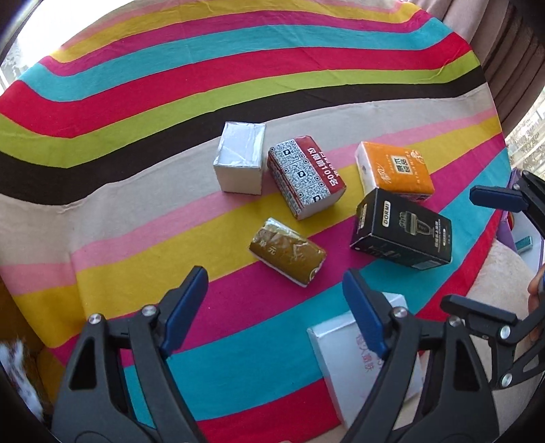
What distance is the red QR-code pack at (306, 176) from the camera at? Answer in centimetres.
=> It's 14.8 centimetres away.
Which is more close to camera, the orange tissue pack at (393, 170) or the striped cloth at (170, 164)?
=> That would be the orange tissue pack.
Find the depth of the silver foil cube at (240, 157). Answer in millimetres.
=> That's 139 millimetres.
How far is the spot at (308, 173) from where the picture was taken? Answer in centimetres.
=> Close to 14.9 centimetres.
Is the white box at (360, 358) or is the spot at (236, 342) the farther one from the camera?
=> Probably the spot at (236, 342).
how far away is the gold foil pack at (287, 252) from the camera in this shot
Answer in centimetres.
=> I'd say 12.9 centimetres.
